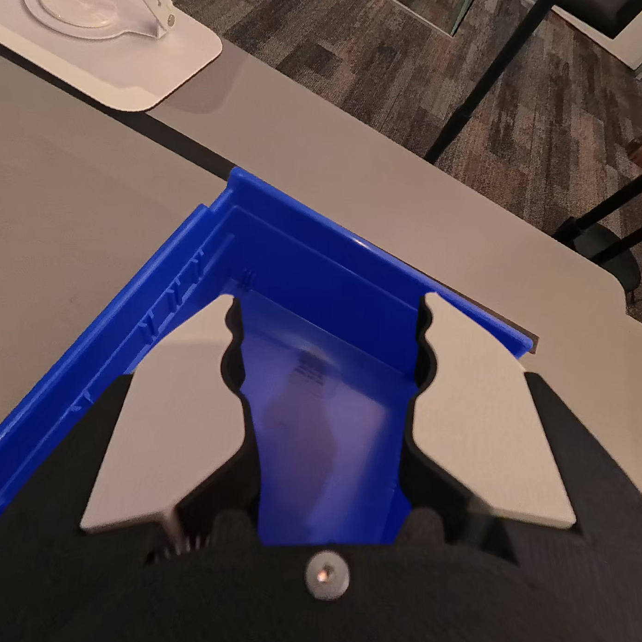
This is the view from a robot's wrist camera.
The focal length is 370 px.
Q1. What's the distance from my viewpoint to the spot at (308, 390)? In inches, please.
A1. About 11.1 in.

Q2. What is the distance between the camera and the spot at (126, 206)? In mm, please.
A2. 299 mm from the camera.

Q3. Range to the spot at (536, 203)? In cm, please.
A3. 172.7 cm or so.

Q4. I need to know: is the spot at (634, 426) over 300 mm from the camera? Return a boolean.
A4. True

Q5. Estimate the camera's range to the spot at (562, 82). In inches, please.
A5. The spot at (562, 82) sits about 94.1 in away.

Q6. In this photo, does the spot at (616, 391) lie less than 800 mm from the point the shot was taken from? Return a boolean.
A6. True

